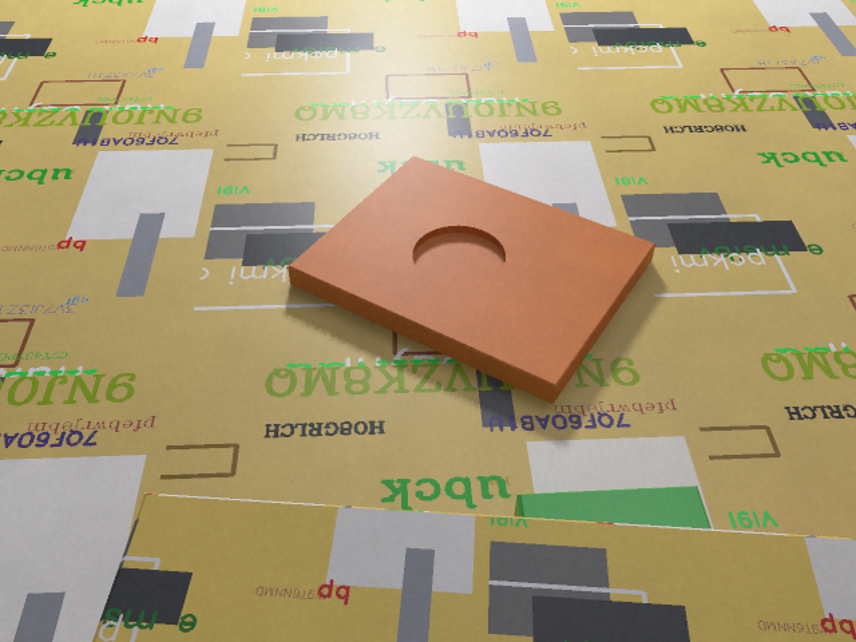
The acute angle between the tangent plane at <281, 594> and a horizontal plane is 0°.
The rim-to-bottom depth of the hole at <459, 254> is 0.4cm.
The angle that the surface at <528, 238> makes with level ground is 0°.
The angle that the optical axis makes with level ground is 44°.
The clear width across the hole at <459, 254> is 3.7cm.
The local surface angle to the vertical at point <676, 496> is 90°.
